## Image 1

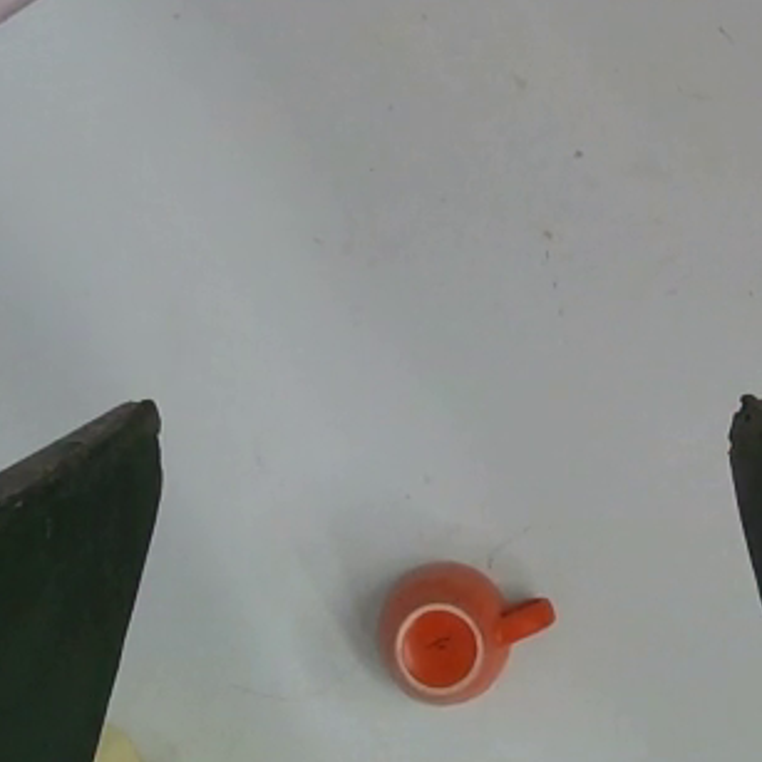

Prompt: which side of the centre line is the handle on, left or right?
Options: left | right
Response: right

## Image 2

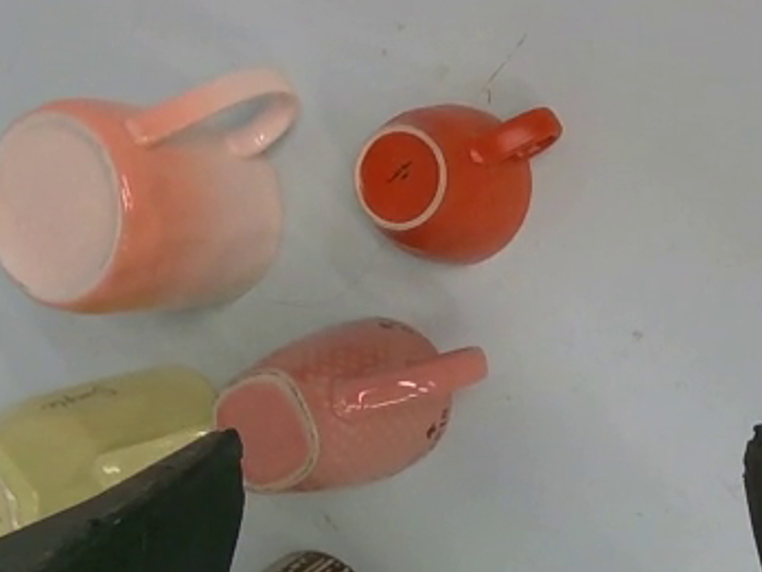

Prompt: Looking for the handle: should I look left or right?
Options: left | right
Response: right

